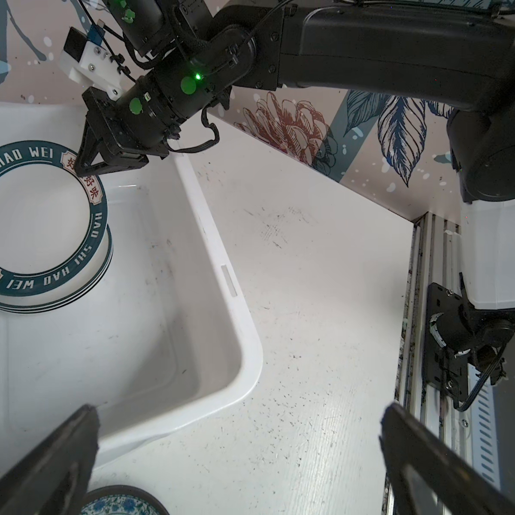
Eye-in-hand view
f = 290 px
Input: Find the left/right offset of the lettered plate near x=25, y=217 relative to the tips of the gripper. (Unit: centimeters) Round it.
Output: That's 25 centimeters left.
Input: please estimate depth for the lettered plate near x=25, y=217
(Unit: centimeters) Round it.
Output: 35 centimeters, roughly.
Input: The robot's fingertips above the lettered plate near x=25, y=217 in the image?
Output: No.
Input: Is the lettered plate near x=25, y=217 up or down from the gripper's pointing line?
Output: Shift down.
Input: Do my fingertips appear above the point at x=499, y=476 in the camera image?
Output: Yes.
